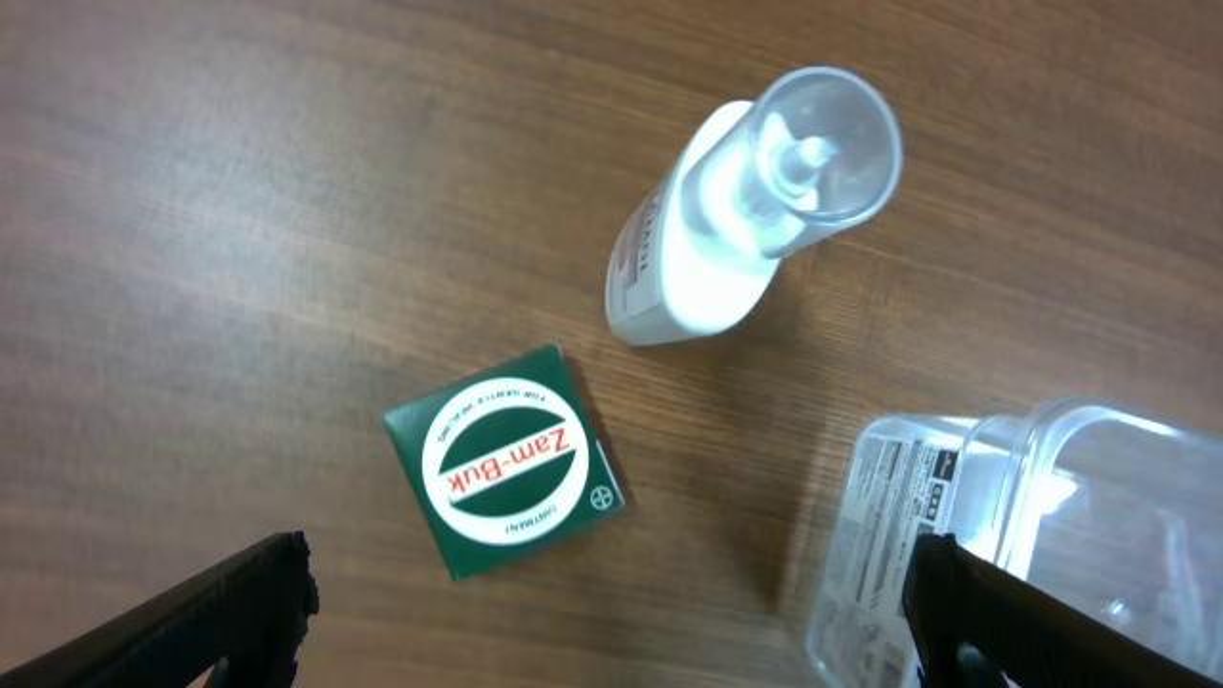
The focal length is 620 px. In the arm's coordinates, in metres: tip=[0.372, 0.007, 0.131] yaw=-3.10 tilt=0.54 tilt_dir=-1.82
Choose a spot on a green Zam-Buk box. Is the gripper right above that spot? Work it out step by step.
Green Zam-Buk box: pixel (499, 448)
Spot straight below the gripper: (552, 464)
Offset right in the picture ≈ -0.018 m
Offset up in the picture ≈ 0.006 m
Picture right, in the arm's axes = (cos(yaw), sin(yaw)) = (cos(-3.10), sin(-3.10)) = (-0.999, -0.042)
Picture up, in the arm's axes = (-sin(yaw), cos(yaw)) = (0.042, -0.999)
Move = offset right × picture right + offset up × picture up = -0.018 × (-0.999, -0.042) + 0.006 × (0.042, -0.999) = (0.018, -0.005) m
Goal = tip + move = (0.372, 0.007) + (0.018, -0.005) = (0.390, 0.002) m
Distance to move = √(0.018² + (-0.005)²) = 0.019 m
Lined up (within 0.02 m)? 0.019 < 0.02, so yes
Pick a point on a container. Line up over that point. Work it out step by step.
Container: pixel (1072, 490)
Spot straight below the gripper: (552, 464)
Offset right in the picture ≈ 0.237 m
Offset up in the picture ≈ -0.019 m
Picture right, in the arm's axes = (cos(yaw), sin(yaw)) = (cos(-3.10), sin(-3.10)) = (-0.999, -0.042)
Picture up, in the arm's axes = (-sin(yaw), cos(yaw)) = (0.042, -0.999)
Move = offset right × picture right + offset up × picture up = 0.237 × (-0.999, -0.042) + (-0.019) × (0.042, -0.999) = (-0.238, 0.009) m
Goal = tip + move = (0.372, 0.007) + (-0.238, 0.009) = (0.134, 0.016) m
Distance to move = √((-0.238)² + 0.009²) = 0.238 m
Already lined up (within 0.02 m)? 0.238 ≥ 0.02, so no
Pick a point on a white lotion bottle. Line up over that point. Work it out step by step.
White lotion bottle: pixel (784, 174)
Spot straight below the gripper: (552, 464)
Offset right in the picture ≈ 0.036 m
Offset up in the picture ≈ 0.068 m
Picture right, in the arm's axes = (cos(yaw), sin(yaw)) = (cos(-3.10), sin(-3.10)) = (-0.999, -0.042)
Picture up, in the arm's axes = (-sin(yaw), cos(yaw)) = (0.042, -0.999)
Move = offset right × picture right + offset up × picture up = 0.036 × (-0.999, -0.042) + 0.068 × (0.042, -0.999) = (-0.033, -0.069) m
Goal = tip + move = (0.372, 0.007) + (-0.033, -0.069) = (0.339, -0.062) m
Distance to move = √((-0.033)² + (-0.069)²) = 0.076 m
Already lined up (within 0.02 m)? 0.076 ≥ 0.02, so no
